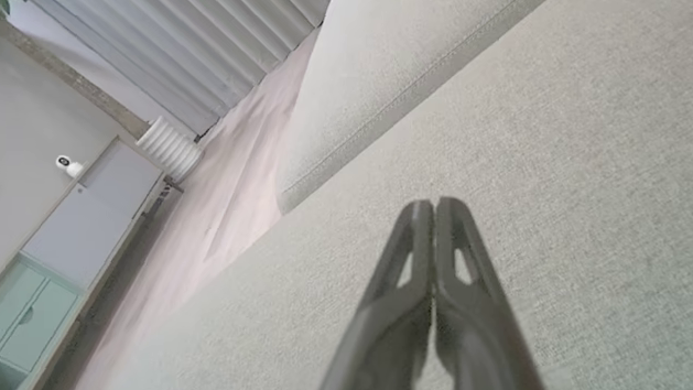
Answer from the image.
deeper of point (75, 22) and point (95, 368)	point (75, 22)
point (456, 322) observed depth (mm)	74
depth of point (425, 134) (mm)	409
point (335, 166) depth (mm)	731
